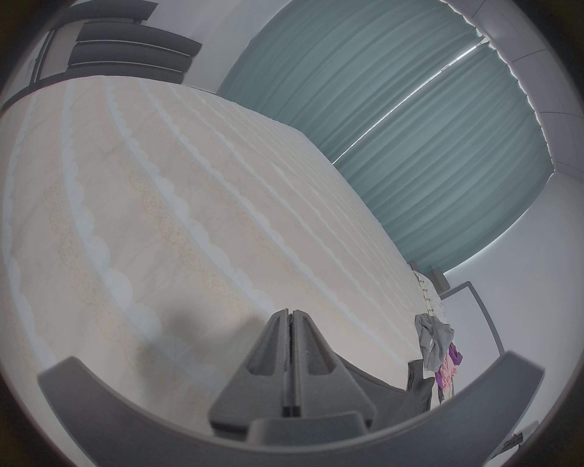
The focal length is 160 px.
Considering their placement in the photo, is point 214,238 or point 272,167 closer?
point 214,238

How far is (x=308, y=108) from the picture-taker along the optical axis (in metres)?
1.27

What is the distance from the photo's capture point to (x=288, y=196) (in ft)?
0.95

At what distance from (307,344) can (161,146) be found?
0.25 m

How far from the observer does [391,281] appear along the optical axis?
1.557 feet

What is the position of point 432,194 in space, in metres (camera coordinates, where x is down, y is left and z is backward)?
(-0.365, -1.316, -1.142)

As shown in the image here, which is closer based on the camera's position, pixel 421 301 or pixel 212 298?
pixel 212 298

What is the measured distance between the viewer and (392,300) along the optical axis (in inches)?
15.12

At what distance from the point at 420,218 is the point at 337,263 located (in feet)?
5.14

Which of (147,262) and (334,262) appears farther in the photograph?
(334,262)

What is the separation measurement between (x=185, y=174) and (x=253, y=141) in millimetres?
238

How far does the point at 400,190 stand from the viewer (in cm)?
125.4

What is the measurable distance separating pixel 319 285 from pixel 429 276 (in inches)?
76.00

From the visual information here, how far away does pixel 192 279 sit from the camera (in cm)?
10.8

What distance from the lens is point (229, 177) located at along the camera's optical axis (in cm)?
20.3

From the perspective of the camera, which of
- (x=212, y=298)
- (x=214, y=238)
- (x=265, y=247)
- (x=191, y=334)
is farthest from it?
(x=265, y=247)

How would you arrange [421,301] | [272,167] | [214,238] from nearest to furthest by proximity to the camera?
[214,238]
[272,167]
[421,301]

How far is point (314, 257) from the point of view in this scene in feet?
0.78

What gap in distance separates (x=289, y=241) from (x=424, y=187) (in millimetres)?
1606

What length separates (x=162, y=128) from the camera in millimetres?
160

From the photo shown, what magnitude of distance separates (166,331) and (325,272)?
210 millimetres

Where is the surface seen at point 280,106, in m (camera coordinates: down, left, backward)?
(-1.312, 0.113, -1.350)

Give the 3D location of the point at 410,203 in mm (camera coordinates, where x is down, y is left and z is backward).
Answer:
(-281, -1133, -1260)
